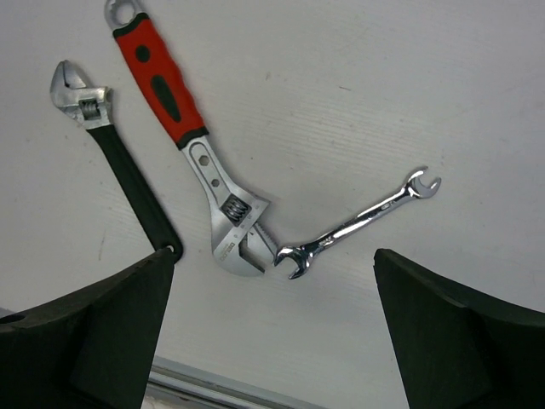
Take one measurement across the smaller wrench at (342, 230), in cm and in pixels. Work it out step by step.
True span ≈ 12.0 cm
Edge pixels: (294, 260), (421, 183)
Apparent span = √((421 - 294)² + (260 - 183)²) = 149 px
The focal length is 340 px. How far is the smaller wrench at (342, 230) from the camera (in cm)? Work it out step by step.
Depth = focal length · true span / apparent span = 340 · 12.0 / 149 = 27.4 cm
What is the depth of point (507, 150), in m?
0.259
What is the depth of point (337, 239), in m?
0.276
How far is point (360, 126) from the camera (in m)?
0.267
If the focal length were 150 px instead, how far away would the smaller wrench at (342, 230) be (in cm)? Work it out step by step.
Depth = focal length · true span / apparent span = 150 · 12.0 / 149 = 12.1 cm
